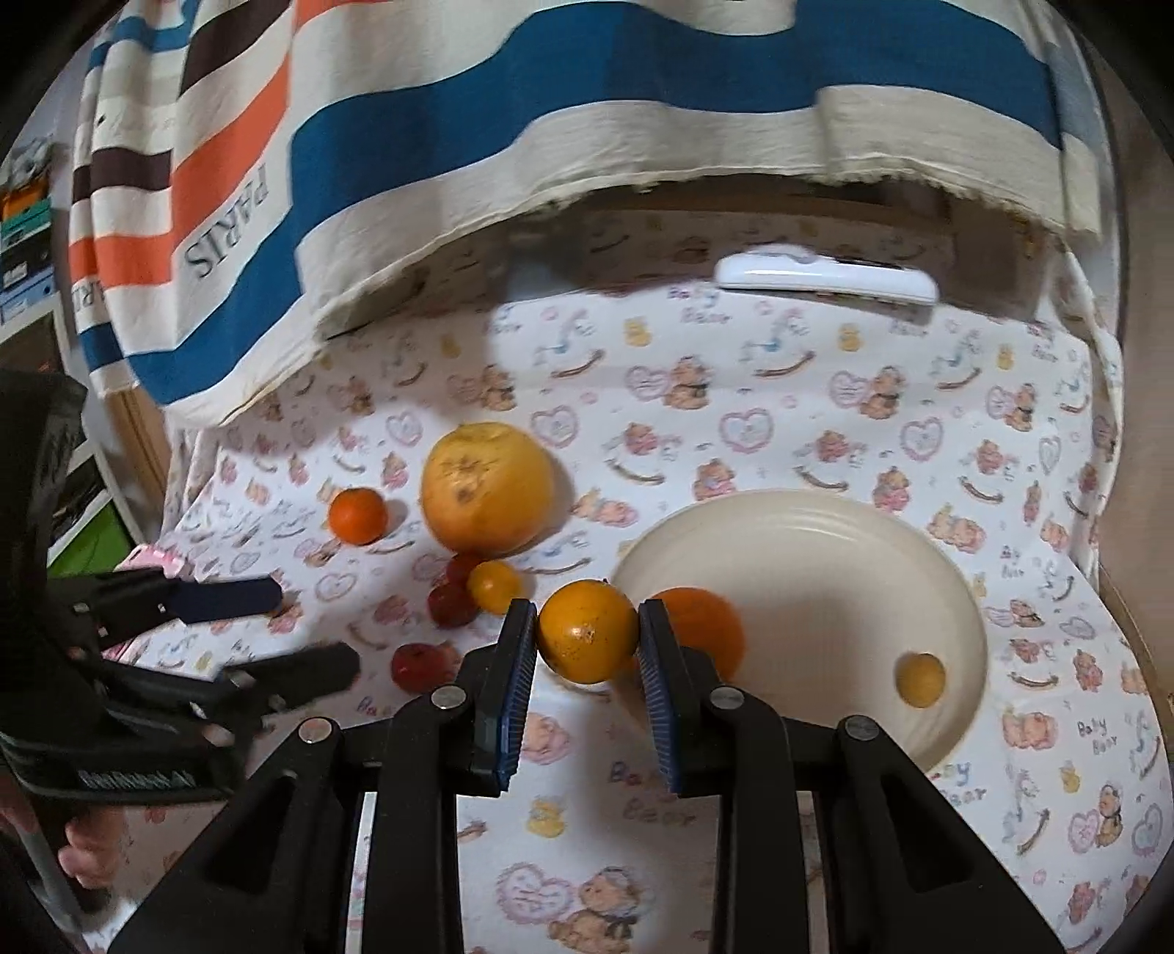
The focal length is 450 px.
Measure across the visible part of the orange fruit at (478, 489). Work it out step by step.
True span ~ 8.2 cm
Endpoints: (421, 489), (553, 489)
Span in the image = 553 - 421 = 132 px
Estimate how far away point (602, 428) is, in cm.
31.0
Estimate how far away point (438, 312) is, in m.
0.30
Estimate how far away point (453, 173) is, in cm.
20.7
